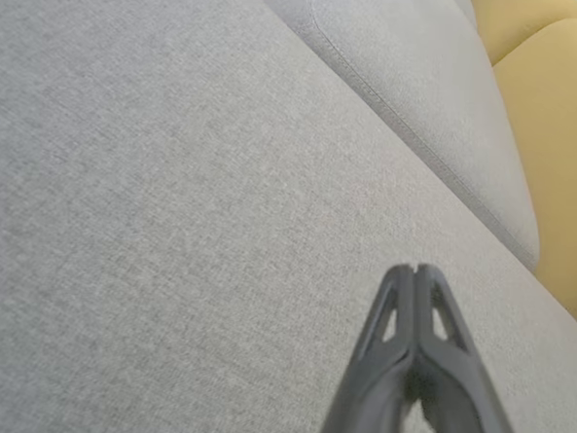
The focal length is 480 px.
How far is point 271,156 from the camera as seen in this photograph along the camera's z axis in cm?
27.5

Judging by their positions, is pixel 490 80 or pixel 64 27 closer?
pixel 64 27

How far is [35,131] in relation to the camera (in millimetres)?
198

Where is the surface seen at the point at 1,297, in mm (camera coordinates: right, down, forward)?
(-83, 24, 162)

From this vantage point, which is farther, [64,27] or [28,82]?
[64,27]

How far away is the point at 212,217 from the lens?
0.224 metres

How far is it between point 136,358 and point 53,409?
0.090ft

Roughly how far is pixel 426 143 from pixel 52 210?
50.9cm

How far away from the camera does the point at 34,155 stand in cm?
19.3

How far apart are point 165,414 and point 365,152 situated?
9.57 inches

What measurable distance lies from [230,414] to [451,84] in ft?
2.239

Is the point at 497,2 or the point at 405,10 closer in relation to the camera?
the point at 405,10

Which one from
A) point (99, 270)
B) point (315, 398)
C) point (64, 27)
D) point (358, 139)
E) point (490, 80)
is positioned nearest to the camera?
point (99, 270)

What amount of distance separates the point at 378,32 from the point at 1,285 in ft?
1.923

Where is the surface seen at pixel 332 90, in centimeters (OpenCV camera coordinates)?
(3.6, -10.3, 39.4)

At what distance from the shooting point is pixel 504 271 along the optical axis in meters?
0.419

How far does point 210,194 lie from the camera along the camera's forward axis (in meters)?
0.232

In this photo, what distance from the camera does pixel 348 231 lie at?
28.0cm

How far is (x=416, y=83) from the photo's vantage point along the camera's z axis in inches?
25.14

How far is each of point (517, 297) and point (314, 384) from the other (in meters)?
0.275

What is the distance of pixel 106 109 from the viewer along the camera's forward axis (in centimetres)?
22.3

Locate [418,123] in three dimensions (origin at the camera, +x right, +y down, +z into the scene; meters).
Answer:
(0.169, -0.124, 0.612)

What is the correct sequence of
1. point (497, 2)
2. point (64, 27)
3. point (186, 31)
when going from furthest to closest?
point (497, 2) → point (186, 31) → point (64, 27)
